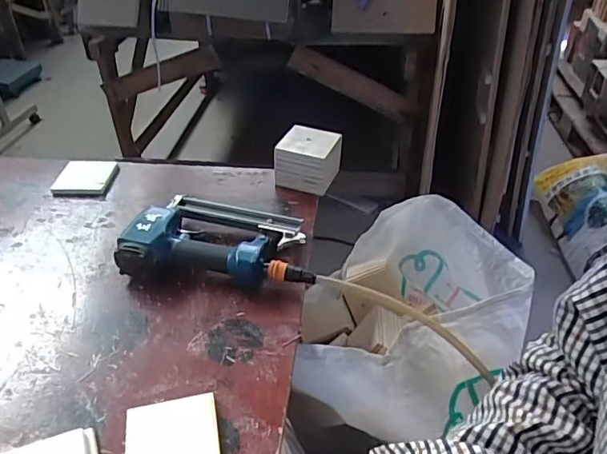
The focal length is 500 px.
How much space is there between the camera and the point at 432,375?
0.650 metres

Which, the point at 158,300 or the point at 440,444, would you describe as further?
the point at 158,300

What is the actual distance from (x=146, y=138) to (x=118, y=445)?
1.430 meters

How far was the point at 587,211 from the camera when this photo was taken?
5.130 ft

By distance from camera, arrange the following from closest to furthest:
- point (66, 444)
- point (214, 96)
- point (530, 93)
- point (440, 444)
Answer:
point (440, 444) < point (66, 444) < point (530, 93) < point (214, 96)

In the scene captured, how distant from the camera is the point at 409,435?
63.8 centimetres

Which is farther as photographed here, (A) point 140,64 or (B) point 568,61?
(B) point 568,61

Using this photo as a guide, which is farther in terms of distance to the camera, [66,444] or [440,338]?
[440,338]

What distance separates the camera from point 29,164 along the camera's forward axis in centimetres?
87.0

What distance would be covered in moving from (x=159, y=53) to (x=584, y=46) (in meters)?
2.065

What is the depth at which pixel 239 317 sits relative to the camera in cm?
63.1

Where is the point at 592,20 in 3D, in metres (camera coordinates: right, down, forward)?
(1.335, -0.954, 2.290)

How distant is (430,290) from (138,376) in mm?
494

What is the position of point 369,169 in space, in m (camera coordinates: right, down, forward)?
(0.231, -0.200, 1.736)

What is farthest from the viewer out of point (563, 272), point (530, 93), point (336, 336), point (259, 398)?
point (563, 272)

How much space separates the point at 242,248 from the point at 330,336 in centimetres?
27.0

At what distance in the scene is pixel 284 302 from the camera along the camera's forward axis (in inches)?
25.55

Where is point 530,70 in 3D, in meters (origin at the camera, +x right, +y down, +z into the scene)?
(0.610, -0.420, 1.334)

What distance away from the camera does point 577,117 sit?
2.351 metres

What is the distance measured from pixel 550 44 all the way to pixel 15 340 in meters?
1.397

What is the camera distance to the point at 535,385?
345mm

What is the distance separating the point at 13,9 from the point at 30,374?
2.117 metres

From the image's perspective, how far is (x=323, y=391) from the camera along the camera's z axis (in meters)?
0.638
